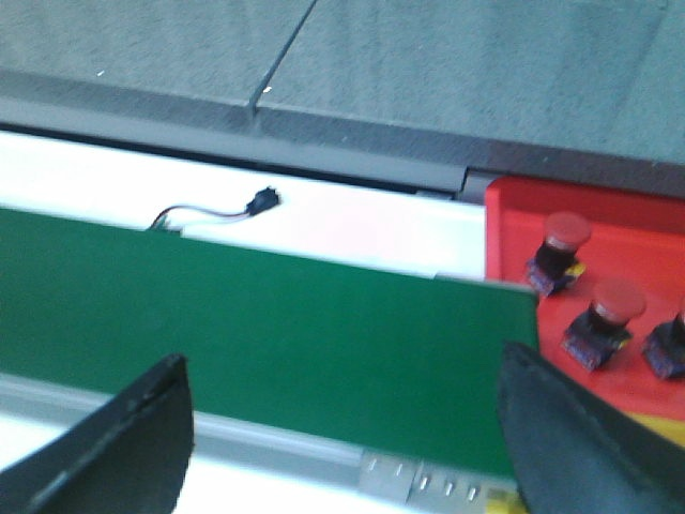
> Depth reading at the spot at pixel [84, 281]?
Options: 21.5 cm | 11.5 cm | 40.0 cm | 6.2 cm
40.0 cm
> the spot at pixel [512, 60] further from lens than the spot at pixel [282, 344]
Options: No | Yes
Yes
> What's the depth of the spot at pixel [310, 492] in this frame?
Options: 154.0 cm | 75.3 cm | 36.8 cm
36.8 cm
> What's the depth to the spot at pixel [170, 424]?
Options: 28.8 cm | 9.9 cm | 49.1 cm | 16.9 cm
9.9 cm
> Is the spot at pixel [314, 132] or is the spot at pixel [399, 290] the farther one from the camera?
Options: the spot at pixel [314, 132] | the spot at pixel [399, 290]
the spot at pixel [314, 132]
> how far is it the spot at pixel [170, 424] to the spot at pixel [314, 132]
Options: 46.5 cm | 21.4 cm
46.5 cm
